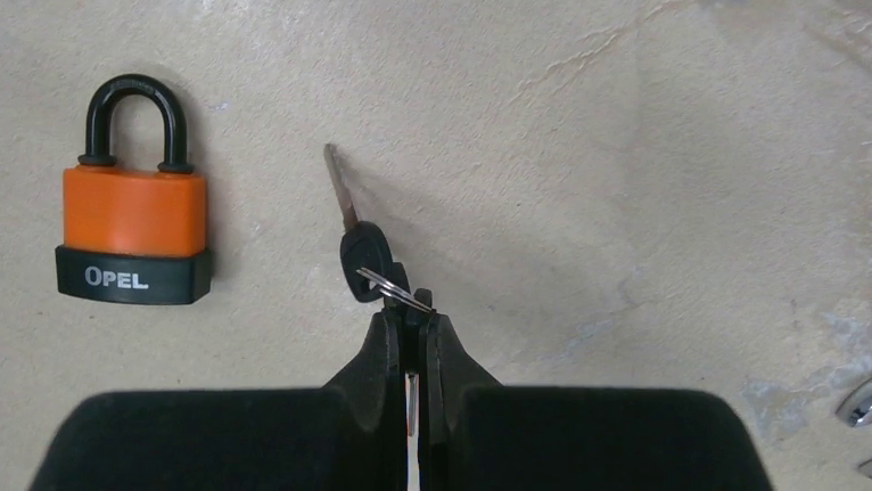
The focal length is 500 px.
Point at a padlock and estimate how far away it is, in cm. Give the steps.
Pixel: (133, 258)
Endpoints: (133, 74), (133, 303)
Apparent size = 303 - 74 = 229 px
True size: about 7.2 cm
Depth = focal length * true size / apparent size = 500 * 7.2 / 229 = 15.7 cm
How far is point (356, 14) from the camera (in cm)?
15.6
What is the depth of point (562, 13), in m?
0.155
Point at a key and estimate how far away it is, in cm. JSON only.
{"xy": [364, 246], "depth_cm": 15.1}
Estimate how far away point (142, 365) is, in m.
0.190
